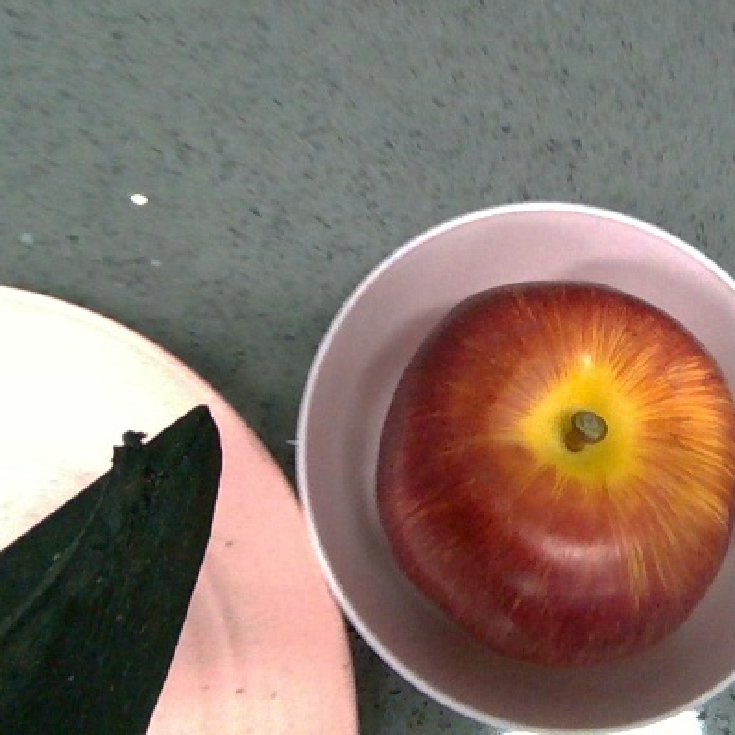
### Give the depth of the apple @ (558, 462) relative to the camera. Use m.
0.137 metres

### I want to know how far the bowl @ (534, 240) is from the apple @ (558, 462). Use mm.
72 millimetres

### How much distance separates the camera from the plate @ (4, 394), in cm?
19.6 centimetres

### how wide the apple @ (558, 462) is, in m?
0.069 metres

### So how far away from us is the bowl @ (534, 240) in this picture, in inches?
7.6 inches

